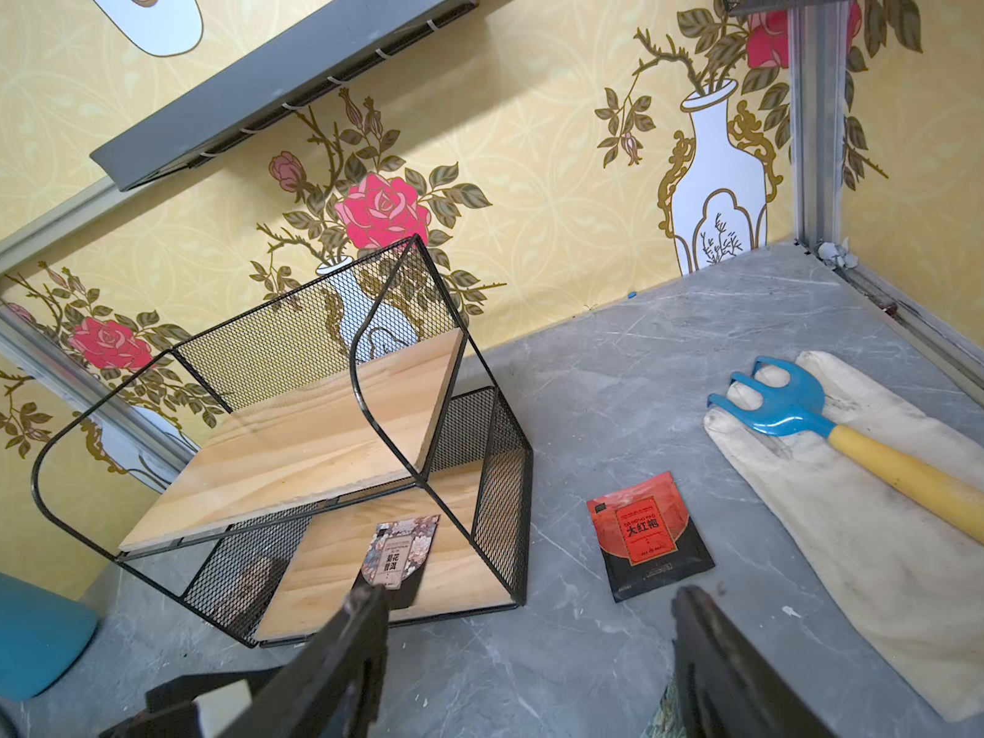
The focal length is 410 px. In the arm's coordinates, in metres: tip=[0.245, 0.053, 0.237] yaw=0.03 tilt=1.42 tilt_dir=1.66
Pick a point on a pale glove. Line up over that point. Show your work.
Pale glove: pixel (909, 575)
Where the gripper would land: below the picture
Offset right in the picture ≈ 0.163 m
Offset up in the picture ≈ 0.094 m
Picture right, in the arm's axes = (cos(yaw), sin(yaw)) = (cos(0.03), sin(0.03)) = (1.000, 0.030)
Picture up, in the arm's axes = (-sin(yaw), cos(yaw)) = (-0.030, 1.000)
Move = offset right · picture right + offset up · picture up = 0.163 · (1.000, 0.030) + 0.094 · (-0.030, 1.000) = (0.160, 0.099) m
Target = tip + move = (0.245, 0.053) + (0.160, 0.099) = (0.405, 0.152) m
Length of the move = √(0.160² + 0.099²) = 0.188 m
Lined up to begin with (within 0.02 m)? 0.188 ≥ 0.02, so no
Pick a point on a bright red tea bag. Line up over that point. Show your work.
Bright red tea bag: pixel (646, 533)
Where the gripper would land: below the picture
Offset right in the picture ≈ 0.015 m
Offset up in the picture ≈ 0.157 m
Picture right, in the arm's axes = (cos(yaw), sin(yaw)) = (cos(0.03), sin(0.03)) = (1.000, 0.030)
Picture up, in the arm's axes = (-sin(yaw), cos(yaw)) = (-0.030, 1.000)
Move = offset right · picture right + offset up · picture up = 0.015 · (1.000, 0.030) + 0.157 · (-0.030, 1.000) = (0.010, 0.157) m
Target = tip + move = (0.245, 0.053) + (0.010, 0.157) = (0.255, 0.210) m
Length of the move = √(0.010² + 0.157²) = 0.157 m
Lined up to begin with (within 0.02 m)? 0.157 ≥ 0.02, so no
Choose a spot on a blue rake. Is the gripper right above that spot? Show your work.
Blue rake: pixel (864, 447)
Where the gripper would land: below the picture
Offset right in the picture ≈ 0.182 m
Offset up in the picture ≈ 0.170 m
Picture right, in the arm's axes = (cos(yaw), sin(yaw)) = (cos(0.03), sin(0.03)) = (1.000, 0.030)
Picture up, in the arm's axes = (-sin(yaw), cos(yaw)) = (-0.030, 1.000)
Move = offset right · picture right + offset up · picture up = 0.182 · (1.000, 0.030) + 0.170 · (-0.030, 1.000) = (0.177, 0.175) m
Target = tip + move = (0.245, 0.053) + (0.177, 0.175) = (0.422, 0.228) m
Length of the move = √(0.177² + 0.175²) = 0.249 m
Lined up (within 0.02 m)? 0.249 ≥ 0.02, so no
